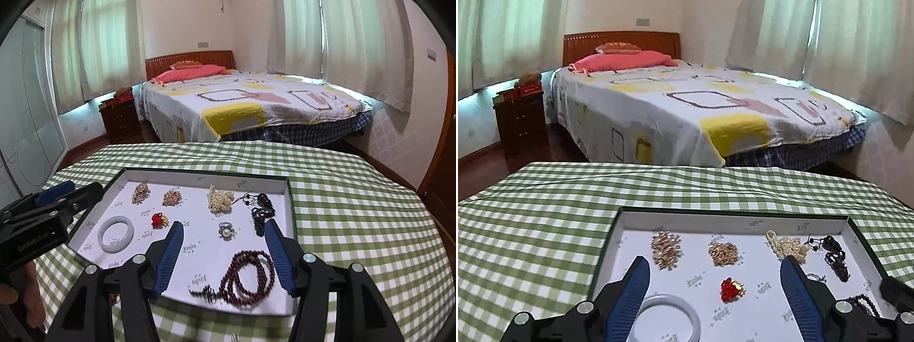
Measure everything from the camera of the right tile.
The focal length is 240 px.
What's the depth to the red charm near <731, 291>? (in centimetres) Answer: 22.9cm, roughly.
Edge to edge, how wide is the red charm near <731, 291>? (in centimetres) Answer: Somewhere near 2.6cm.
